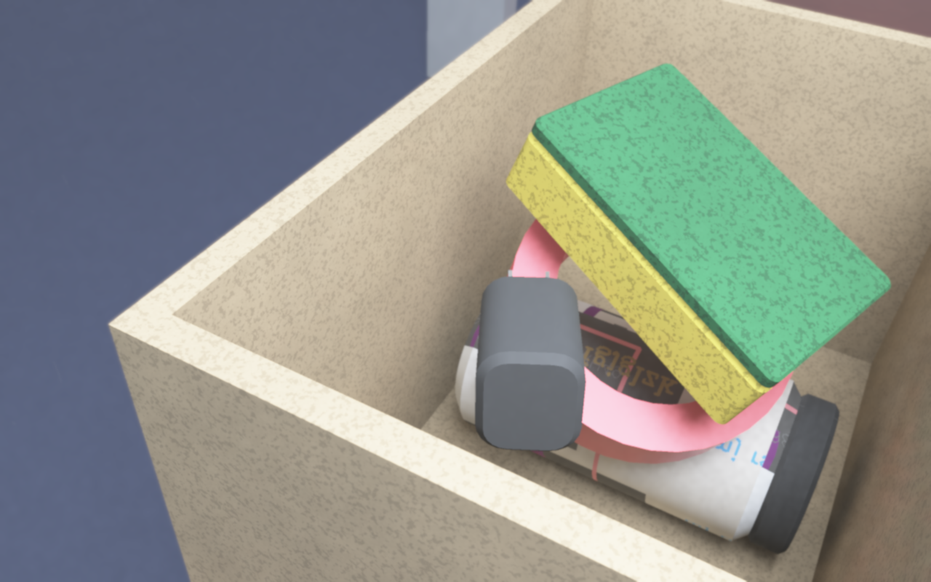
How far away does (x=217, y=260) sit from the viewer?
233 mm

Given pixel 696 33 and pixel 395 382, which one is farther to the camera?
pixel 696 33

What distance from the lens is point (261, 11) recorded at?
2456mm

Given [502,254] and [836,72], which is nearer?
[836,72]

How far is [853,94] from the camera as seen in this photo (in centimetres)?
37.8

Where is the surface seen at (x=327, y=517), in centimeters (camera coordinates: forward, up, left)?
(21.3, -5.6, 3.4)

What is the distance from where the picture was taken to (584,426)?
0.30m

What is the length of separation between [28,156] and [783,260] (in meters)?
1.90

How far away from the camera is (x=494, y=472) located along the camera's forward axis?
18.3 centimetres

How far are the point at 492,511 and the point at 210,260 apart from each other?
0.11 meters

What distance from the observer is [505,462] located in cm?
39.3

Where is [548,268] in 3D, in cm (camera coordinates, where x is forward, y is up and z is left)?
(31.5, 0.8, -3.0)

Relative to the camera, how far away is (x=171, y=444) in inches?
9.24

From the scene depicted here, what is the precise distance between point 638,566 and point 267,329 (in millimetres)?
136

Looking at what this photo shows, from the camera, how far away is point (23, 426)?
1290 mm

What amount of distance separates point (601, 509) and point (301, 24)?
225.0 centimetres

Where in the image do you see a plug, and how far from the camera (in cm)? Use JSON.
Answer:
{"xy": [529, 364], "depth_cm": 24.0}

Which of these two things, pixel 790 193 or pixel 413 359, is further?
pixel 413 359
